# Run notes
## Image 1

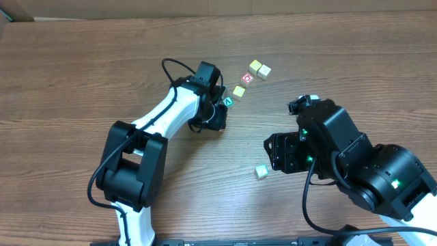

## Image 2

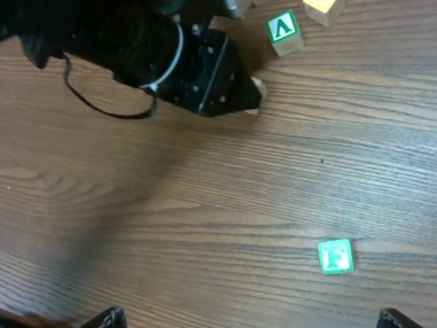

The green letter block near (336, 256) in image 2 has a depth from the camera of 0.340 metres.
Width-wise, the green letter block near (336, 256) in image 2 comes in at 0.031 metres.
